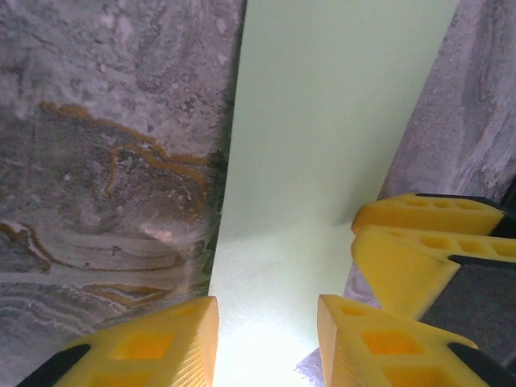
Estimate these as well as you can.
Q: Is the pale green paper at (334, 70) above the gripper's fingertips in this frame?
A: yes
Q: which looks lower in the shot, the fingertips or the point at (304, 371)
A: the point at (304, 371)
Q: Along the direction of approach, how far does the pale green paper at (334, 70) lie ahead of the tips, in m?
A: 0.037
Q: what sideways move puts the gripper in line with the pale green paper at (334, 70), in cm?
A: 2.1 to the right
